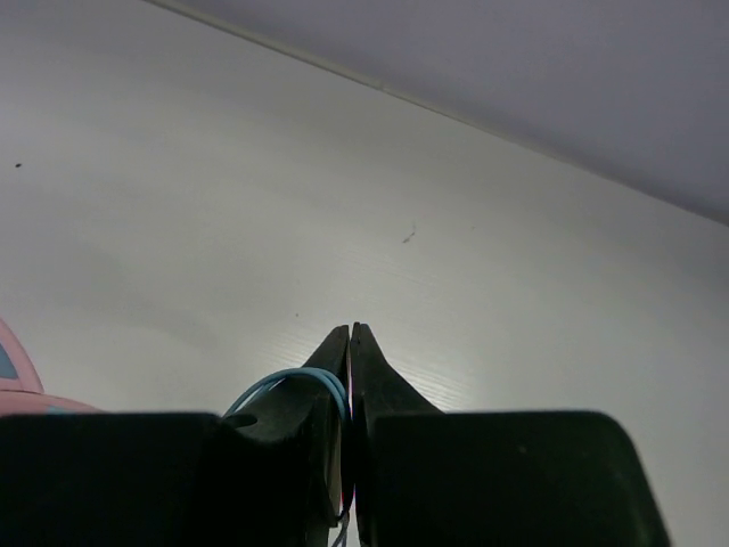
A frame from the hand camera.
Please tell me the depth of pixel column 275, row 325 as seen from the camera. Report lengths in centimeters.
roughly 40.1 centimetres
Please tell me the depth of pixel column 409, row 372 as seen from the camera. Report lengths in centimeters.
roughly 41.4 centimetres
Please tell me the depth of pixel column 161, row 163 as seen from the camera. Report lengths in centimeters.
roughly 43.8 centimetres
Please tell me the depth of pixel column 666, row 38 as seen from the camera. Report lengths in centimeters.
roughly 43.4 centimetres
